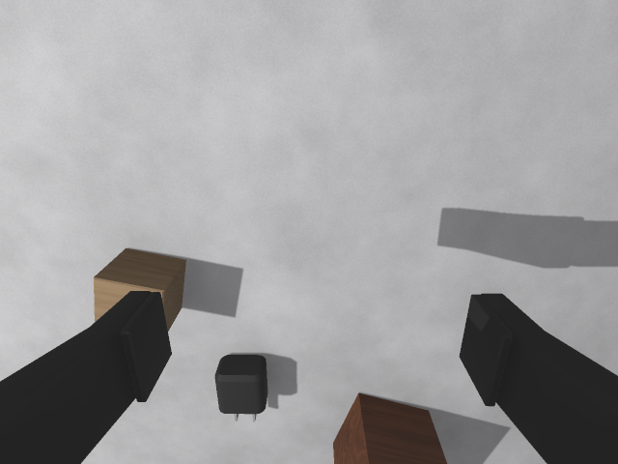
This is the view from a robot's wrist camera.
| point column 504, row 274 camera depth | 21.8 centimeters |
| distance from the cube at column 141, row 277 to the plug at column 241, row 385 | 9.3 centimeters |
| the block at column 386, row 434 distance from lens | 23.2 centimeters |
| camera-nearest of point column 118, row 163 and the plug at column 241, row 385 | point column 118, row 163 |
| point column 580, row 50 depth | 17.0 centimeters |
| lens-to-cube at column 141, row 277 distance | 18.9 centimeters |
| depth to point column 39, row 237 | 21.2 centimeters |
